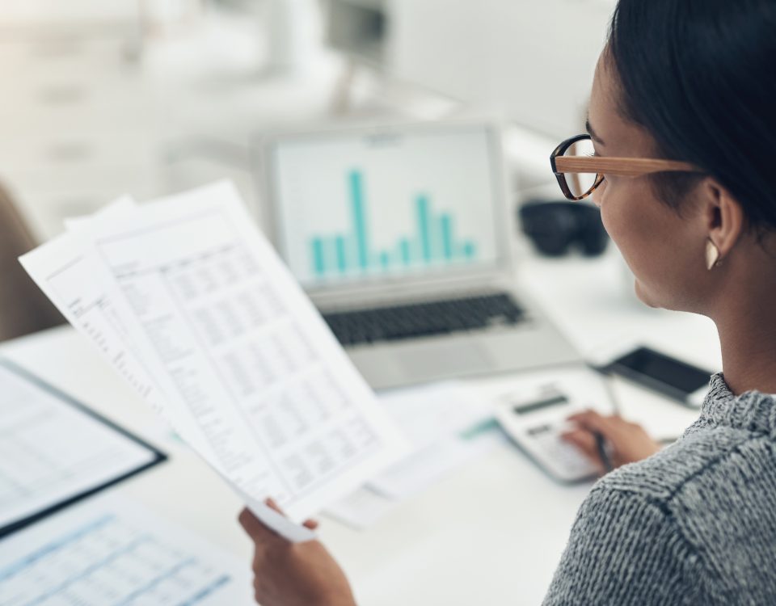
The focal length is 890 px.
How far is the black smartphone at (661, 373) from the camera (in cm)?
125.6
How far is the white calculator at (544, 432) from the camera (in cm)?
112.9
